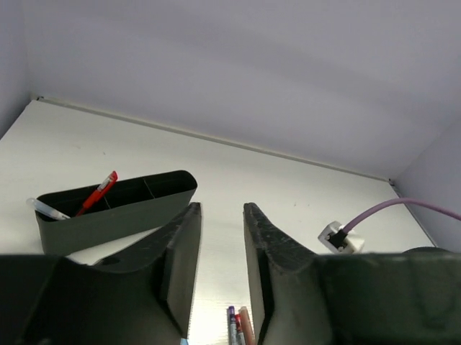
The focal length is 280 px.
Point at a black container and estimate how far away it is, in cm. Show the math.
Location: (140, 204)
Edges: (39, 227), (190, 199)
Apparent span = √((190 − 39)² + (227 − 199)²) = 154 px
Real span ≈ 22.2 cm
Distance = focal length × real span / apparent span = 280 × 22.2 / 154 = 40.4 cm
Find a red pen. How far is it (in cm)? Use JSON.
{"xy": [103, 188], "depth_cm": 40.3}
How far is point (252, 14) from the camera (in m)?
0.619
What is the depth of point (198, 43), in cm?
64.9
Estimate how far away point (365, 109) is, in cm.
82.6
